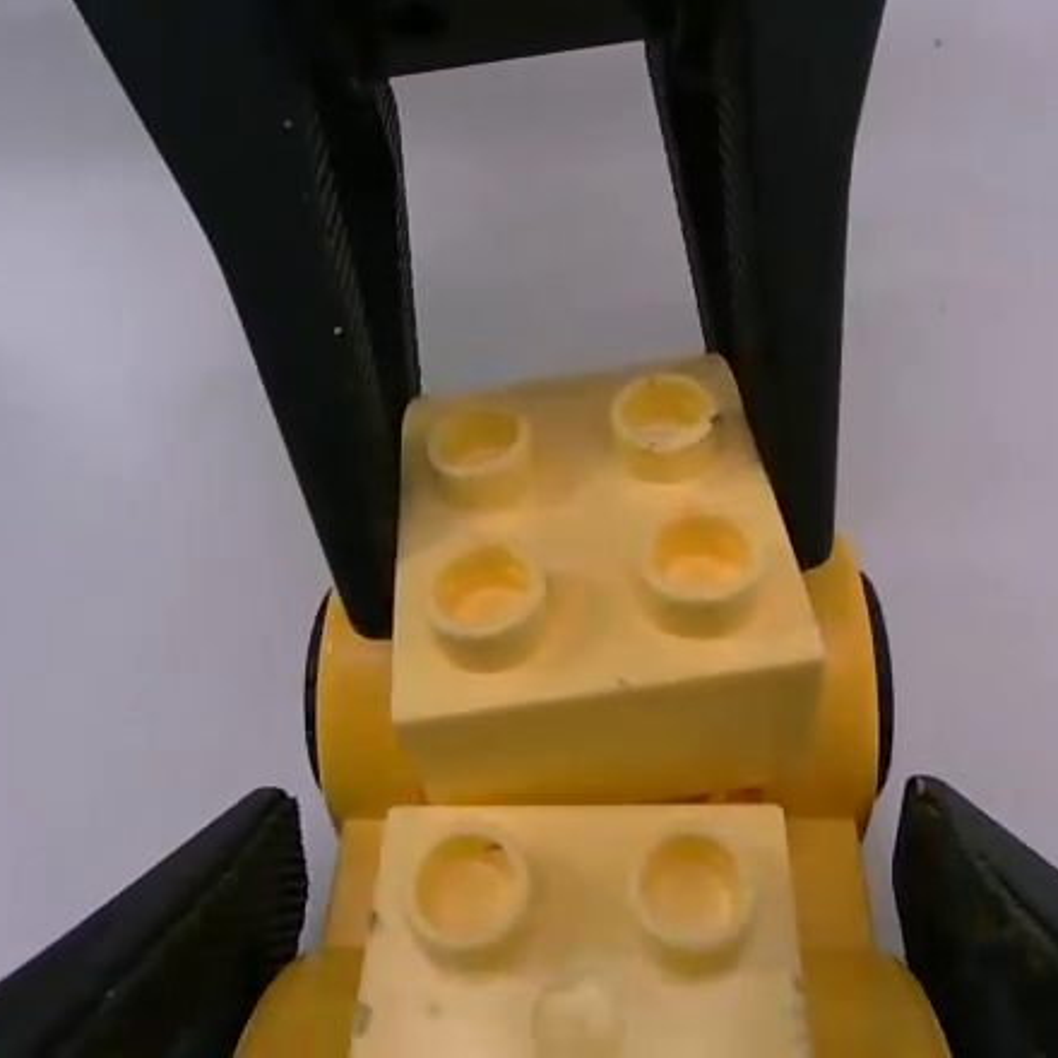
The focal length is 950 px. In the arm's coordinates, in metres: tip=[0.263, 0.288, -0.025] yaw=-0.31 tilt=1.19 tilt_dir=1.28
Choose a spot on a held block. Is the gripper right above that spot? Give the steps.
Held block: pixel (595, 602)
Going straight down, the gripper lands at: (594, 837)
Gap right in the image ~ 0.003 m
Gap up in the image ~ 0.005 m
Image right, in the arm's axes = (cos(yaw), sin(yaw)) = (cos(-0.31), sin(-0.31)) = (0.952, -0.305)
Image up, in the arm's axes = (-sin(yaw), cos(yaw)) = (0.305, 0.952)
Move = gap right * image right + gap up * image up = 0.003 * (0.952, -0.305) + 0.005 * (0.305, 0.952) = (0.004, 0.004) m
Goal = tip + move = (0.263, 0.288) + (0.004, 0.004) = (0.267, 0.292) m
Distance to move = sqrt(0.004**2 + 0.004**2) = 0.006 m
Lined up (within 0.02 m)? 0.006 < 0.02, so yes
